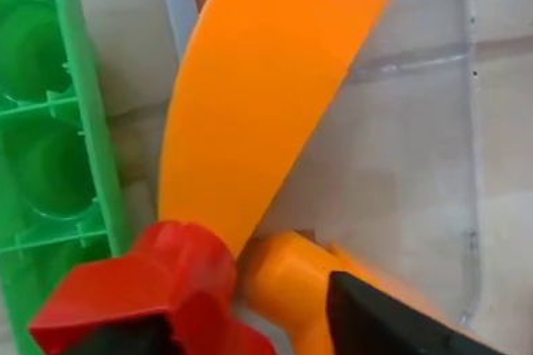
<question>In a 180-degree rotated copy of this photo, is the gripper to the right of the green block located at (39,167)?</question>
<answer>no</answer>
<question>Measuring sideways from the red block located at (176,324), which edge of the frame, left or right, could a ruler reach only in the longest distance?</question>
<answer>right</answer>
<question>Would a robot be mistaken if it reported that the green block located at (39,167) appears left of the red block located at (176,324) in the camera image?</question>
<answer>no</answer>
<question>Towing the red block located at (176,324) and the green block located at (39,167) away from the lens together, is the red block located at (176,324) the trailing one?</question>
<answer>yes</answer>
